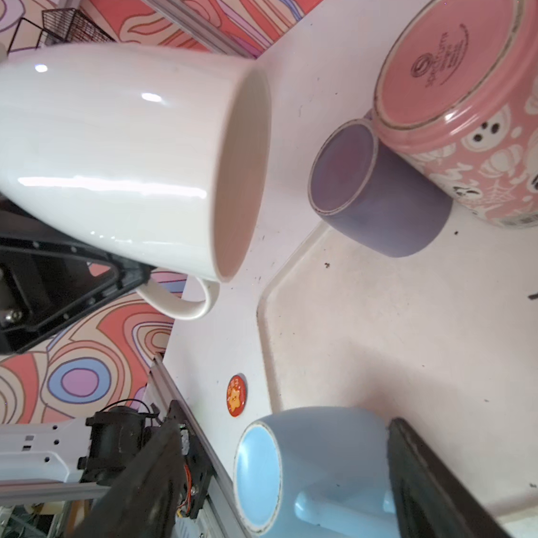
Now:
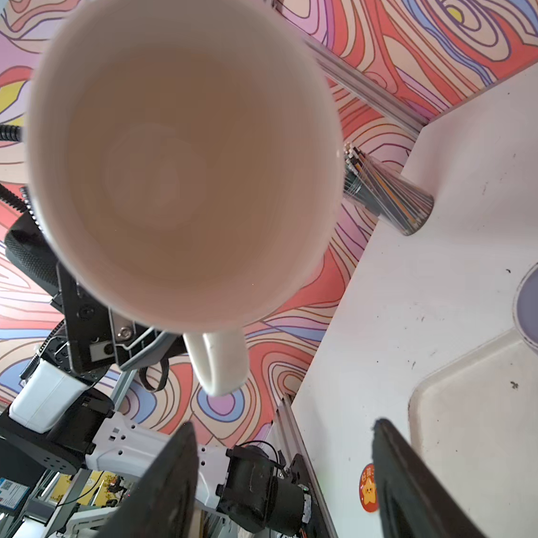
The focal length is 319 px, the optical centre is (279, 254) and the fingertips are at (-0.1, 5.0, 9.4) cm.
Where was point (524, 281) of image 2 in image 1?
[314, 165]
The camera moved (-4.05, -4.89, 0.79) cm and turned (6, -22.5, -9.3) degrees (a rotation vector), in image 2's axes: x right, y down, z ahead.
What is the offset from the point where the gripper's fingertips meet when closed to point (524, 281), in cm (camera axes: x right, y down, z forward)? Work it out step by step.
Match in image 1: (314, 165)
Lens distortion: small, but non-square pixels can throw off triangulation
Estimated depth ≈ 23.6 cm
Right of the camera ≈ 18.3 cm
Down from the camera ≈ 1.9 cm
From the fingertips = (right, down, depth) - fingertips = (18.3, 1.9, 23.6) - (-0.1, 5.0, 9.4) = (18.4, -3.1, 14.2) cm
Between the fingers? no
